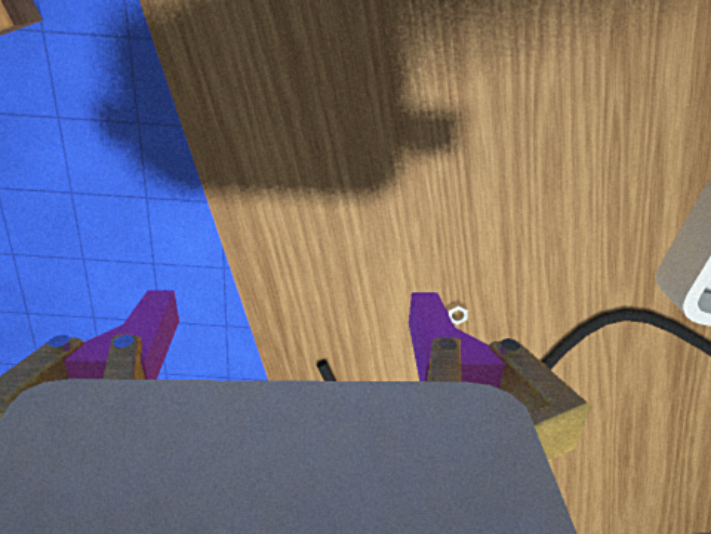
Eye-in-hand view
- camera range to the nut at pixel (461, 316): 28.7 centimetres
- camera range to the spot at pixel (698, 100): 23.8 centimetres
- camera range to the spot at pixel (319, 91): 23.5 centimetres
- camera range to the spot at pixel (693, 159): 25.1 centimetres
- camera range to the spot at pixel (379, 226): 26.5 centimetres
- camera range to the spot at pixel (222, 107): 23.8 centimetres
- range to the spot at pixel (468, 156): 24.9 centimetres
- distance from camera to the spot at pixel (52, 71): 23.0 centimetres
